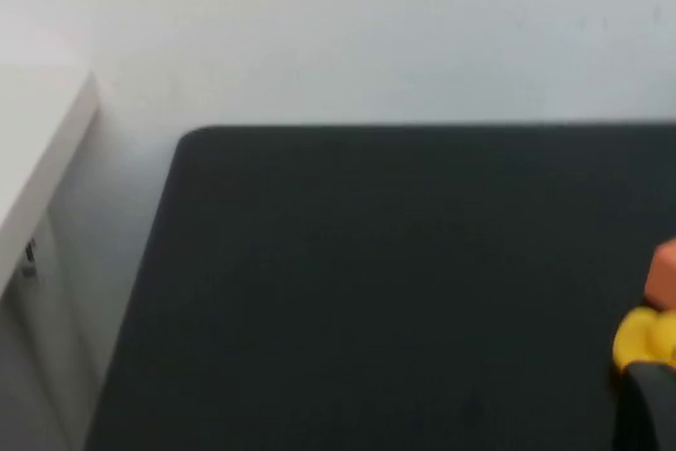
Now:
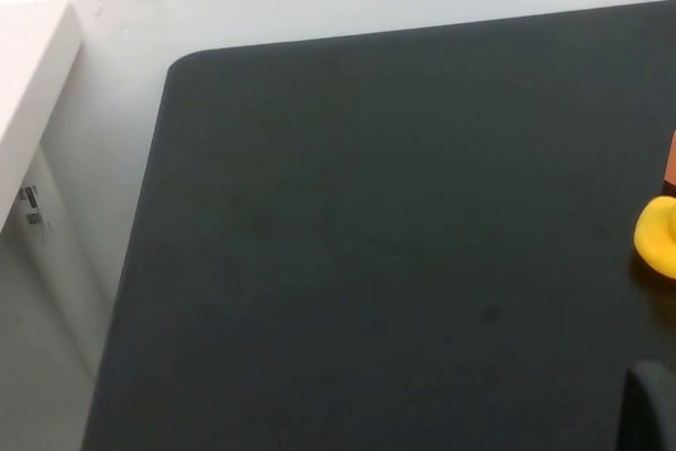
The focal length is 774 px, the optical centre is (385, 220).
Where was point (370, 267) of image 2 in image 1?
[361, 354]
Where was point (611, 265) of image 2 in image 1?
[591, 371]
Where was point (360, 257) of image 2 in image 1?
[352, 343]
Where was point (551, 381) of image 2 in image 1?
out of view
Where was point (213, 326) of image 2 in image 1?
[205, 401]
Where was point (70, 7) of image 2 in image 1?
[92, 74]
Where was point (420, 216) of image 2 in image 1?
[411, 307]
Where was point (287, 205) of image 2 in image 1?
[285, 285]
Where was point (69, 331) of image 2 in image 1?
[47, 386]
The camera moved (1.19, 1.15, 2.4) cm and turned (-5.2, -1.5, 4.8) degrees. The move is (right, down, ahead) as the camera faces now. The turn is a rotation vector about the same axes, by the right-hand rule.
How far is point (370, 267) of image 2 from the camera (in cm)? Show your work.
In image 1: (361, 354)
Lens distortion: small
With the camera's turn undone = (361, 354) rotated by (5.2, 1.5, -4.8) degrees = (390, 283)
Disparity in x = 390 - 370 = 20 px
Pixels from centre = 390 - 385 = 5 px
Depth = (focal length · move right - pixels from centre · move ahead) / disparity = (774 · 1.19 - 5 · 2.4) / 20 = (921.06 - 12) / 20 = 909.06 / 20 = 45.5 cm
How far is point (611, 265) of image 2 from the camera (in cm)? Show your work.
In image 1: (591, 371)
Lens distortion: small
With the camera's turn undone = (591, 371) rotated by (5.2, 1.5, -4.8) degrees = (619, 282)
Disparity in y = 282 - 265 = 17 px
Pixels from centre = 282 - 220 = 62 px
Depth = (focal length · move down - pixels from centre · move ahead) / disparity = (774 · 1.15 - 62 · 2.4) / 17 = (890.1 - 148.8) / 17 = 741.3 / 17 = 43.6 cm
